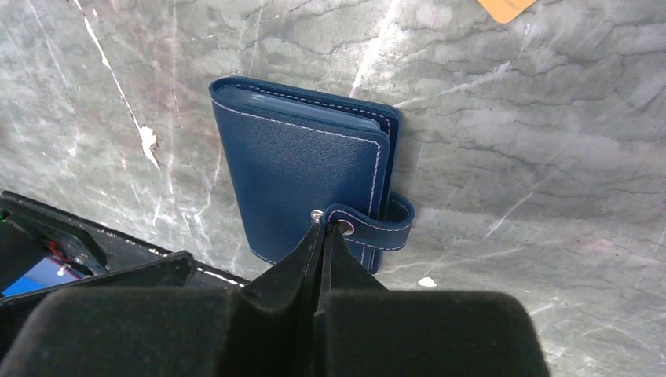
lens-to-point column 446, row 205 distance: 14.4 centimetres
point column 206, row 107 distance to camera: 16.0 centimetres
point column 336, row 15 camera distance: 11.0 centimetres
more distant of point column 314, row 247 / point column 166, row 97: Point column 166, row 97
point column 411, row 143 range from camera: 13.1 centimetres
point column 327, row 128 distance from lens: 11.9 centimetres
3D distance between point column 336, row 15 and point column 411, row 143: 5.3 centimetres
